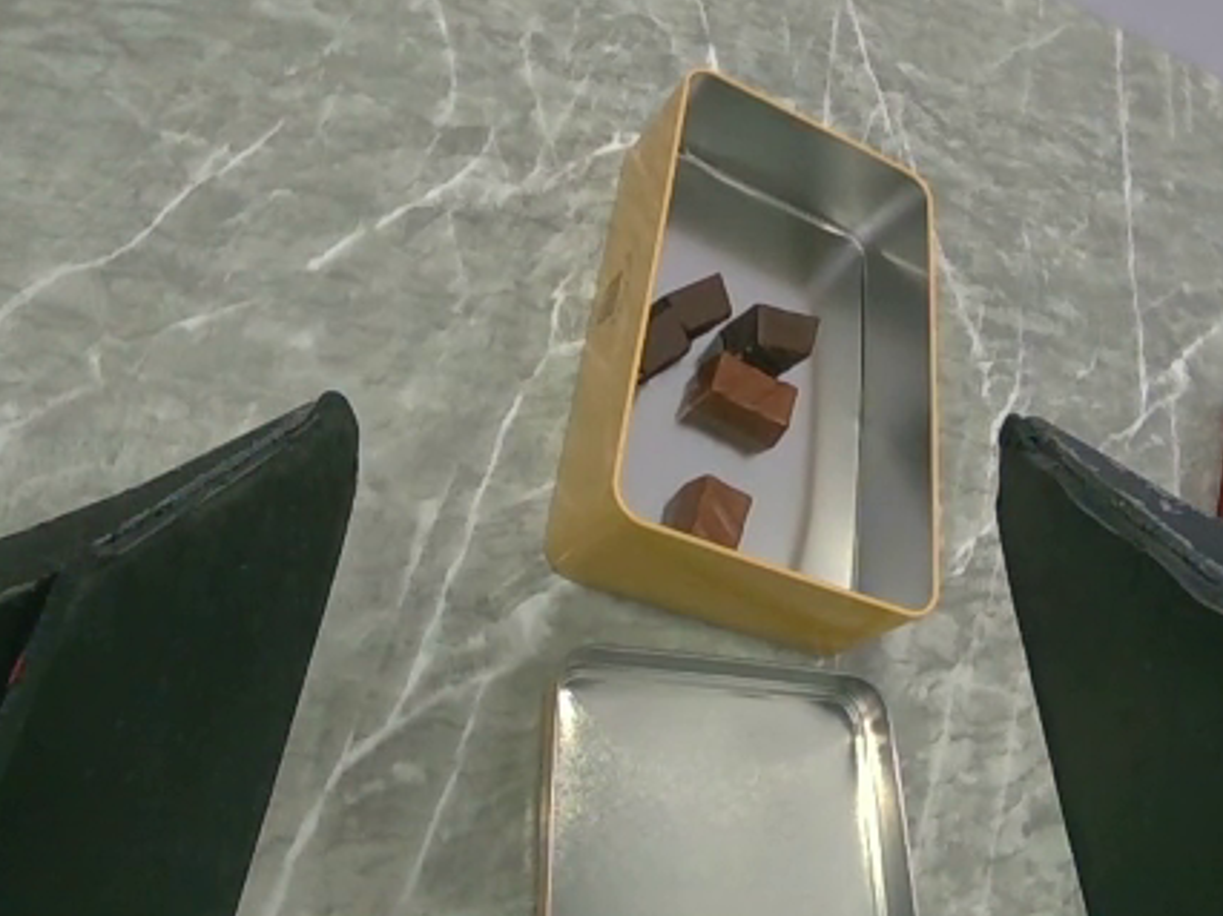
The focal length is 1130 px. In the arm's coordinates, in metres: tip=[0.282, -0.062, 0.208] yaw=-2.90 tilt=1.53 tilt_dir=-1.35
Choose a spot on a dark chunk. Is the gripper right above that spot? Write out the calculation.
Dark chunk: at (710, 509)
Going straight down, the gripper lands at: (311, 761)
Error right in the image: about 0.104 m
Error up in the image: about 0.090 m
Image right, in the arm's axes = (cos(yaw), sin(yaw)) = (cos(-2.90), sin(-2.90)) = (-0.971, -0.239)
Image up, in the arm's axes = (-sin(yaw), cos(yaw)) = (0.239, -0.971)
Move = error right * image right + error up * image up = 0.104 * (-0.971, -0.239) + 0.090 * (0.239, -0.971) = (-0.079, -0.112) m
Target = tip + move = (0.282, -0.062) + (-0.079, -0.112) = (0.203, -0.174) m
Distance to move = sqrt((-0.079)^2 + (-0.112)^2) = 0.137 m
Lined up (within 0.02 m)? 0.137 >= 0.02, so no
